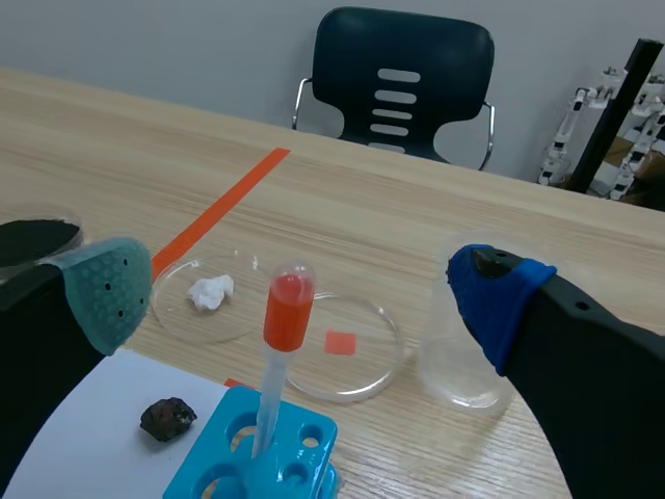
What's the camera's distance to pixel x=249, y=216 (cm)? Tell me briefly.

Roughly 40.2 centimeters from the viewpoint.

Check the photo: how much farther is pixel x=387, y=384 than pixel x=307, y=290 (cm)? Answer in a sentence.

Pixel x=387, y=384 is 16.0 centimeters farther back.

Is pixel x=41, y=150 or is pixel x=256, y=84 the farther one from the camera? Answer in a sentence.

Pixel x=256, y=84 is the farther one.

I want to know how far pixel x=441, y=373 is from the camera. [cm] Tell me briefly.

Around 25.3 centimeters.

